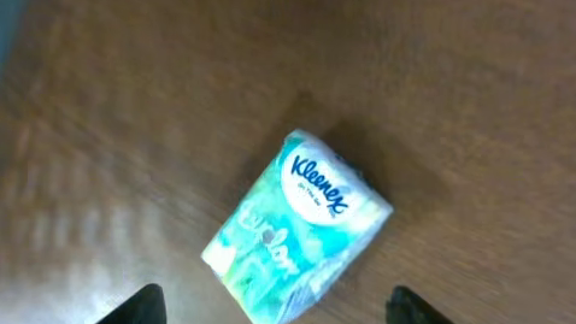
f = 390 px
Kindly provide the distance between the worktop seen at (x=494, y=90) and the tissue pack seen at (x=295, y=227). Around 3.8 inches.
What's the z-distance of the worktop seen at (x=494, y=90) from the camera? Around 6.3 inches.
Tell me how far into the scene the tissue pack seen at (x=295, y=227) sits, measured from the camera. Around 6.2 inches.
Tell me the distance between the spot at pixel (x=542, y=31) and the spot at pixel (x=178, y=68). Around 7.0 inches.
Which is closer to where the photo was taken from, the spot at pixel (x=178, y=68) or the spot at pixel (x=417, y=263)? The spot at pixel (x=417, y=263).
